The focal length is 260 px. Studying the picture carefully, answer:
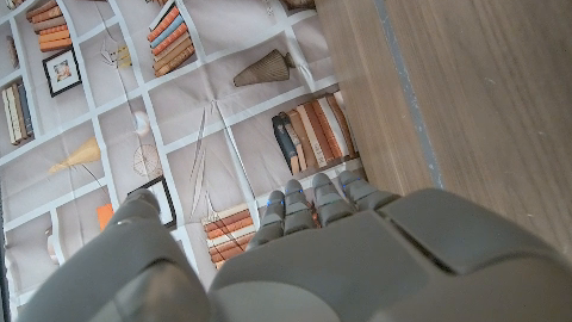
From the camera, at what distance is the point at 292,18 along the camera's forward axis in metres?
0.59

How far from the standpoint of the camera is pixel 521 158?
18.1 cm

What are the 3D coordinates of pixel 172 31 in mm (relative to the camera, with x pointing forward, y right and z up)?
(616, -276, 287)

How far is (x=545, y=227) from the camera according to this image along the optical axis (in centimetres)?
17.8

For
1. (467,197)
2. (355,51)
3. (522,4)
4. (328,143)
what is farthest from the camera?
(328,143)

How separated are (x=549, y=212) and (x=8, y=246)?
92.2cm

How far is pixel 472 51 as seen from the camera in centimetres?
19.7

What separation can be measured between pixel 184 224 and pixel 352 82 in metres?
0.41

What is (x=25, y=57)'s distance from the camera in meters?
0.64

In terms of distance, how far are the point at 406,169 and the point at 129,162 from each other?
552mm

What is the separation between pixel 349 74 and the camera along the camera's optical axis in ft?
1.57

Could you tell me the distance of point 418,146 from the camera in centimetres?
30.5

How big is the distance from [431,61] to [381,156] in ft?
0.64

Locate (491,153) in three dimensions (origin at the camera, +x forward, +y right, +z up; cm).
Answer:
(20.4, 14.4, 0.5)

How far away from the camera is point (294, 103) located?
56.0cm

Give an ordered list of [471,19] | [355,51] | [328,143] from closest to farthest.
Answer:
[471,19] < [355,51] < [328,143]

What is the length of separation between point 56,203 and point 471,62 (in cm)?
78.3

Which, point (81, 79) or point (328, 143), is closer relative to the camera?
point (328, 143)

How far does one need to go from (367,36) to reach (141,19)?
557mm

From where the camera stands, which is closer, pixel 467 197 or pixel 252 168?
pixel 467 197

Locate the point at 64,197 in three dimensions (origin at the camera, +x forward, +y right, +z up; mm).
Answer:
(572, -522, -78)

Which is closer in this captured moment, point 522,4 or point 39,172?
point 522,4

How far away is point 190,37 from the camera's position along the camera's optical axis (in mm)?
605
